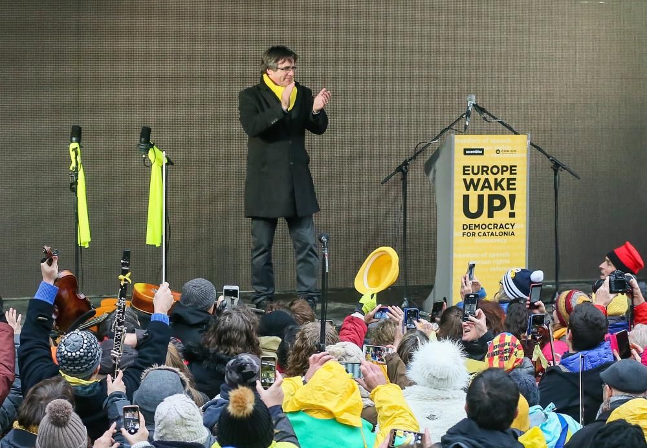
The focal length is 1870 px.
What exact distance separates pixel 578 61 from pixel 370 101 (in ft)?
6.52

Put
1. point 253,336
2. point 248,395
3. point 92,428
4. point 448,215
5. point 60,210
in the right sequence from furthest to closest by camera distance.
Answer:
point 60,210 > point 448,215 > point 253,336 > point 92,428 > point 248,395

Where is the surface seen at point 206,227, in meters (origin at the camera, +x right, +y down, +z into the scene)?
(-0.98, 0.03, 15.65)

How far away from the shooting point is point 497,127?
53.3 feet

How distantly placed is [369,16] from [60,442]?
1129 centimetres

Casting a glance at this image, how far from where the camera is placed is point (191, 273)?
15555 millimetres

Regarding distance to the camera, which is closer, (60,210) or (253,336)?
(253,336)

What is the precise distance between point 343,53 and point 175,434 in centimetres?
1092

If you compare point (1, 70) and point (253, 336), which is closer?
point (253, 336)

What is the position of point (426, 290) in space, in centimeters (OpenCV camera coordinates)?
(89, 57, 1606)

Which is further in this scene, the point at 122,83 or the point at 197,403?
the point at 122,83

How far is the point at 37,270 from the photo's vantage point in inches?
594

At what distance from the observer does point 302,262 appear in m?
12.1

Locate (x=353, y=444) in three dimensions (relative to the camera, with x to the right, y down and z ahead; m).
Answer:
(0.09, 0.65, 5.52)

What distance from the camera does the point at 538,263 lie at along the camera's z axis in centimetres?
1658

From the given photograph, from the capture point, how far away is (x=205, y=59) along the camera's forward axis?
15.3 m

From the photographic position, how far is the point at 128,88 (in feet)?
49.8

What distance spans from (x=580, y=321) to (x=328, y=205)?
8.78 meters

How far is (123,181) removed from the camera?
15297 mm

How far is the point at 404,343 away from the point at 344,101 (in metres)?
8.59

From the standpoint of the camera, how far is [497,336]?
695 centimetres

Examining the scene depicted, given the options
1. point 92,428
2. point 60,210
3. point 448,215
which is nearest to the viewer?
point 92,428

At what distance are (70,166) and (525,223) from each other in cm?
364
